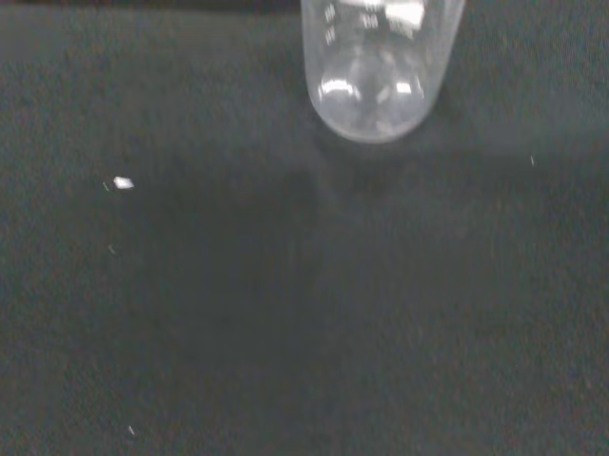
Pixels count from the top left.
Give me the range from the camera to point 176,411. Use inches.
7.1
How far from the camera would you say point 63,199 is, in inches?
8.3
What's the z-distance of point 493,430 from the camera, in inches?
6.9
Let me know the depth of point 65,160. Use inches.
8.6
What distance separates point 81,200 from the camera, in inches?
8.3
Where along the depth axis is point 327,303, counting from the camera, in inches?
7.6
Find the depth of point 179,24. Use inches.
9.6
